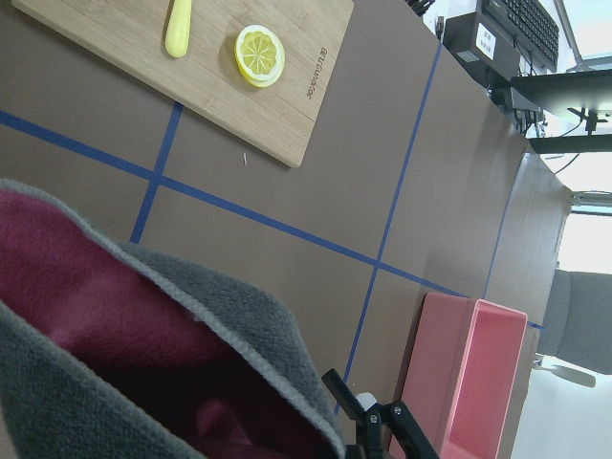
### Work out how far the point at (155, 81) is from the camera's viewpoint.
I'd estimate 0.428 m.

### Hey, which is nearer the camera, the point at (300, 145) or the point at (436, 417)?
The point at (300, 145).

### Estimate how far from the lens the point at (97, 15) is.
Around 0.386 m.

### Which is closer to where the photo was taken from, the point at (507, 304) or the point at (230, 194)?
The point at (230, 194) is in front.

### How far from the camera would you say the point at (479, 256) is?
0.948 m from the camera.

### Straight-line distance, the point at (300, 145) to the point at (479, 256)?
Best guess: 0.564 m.

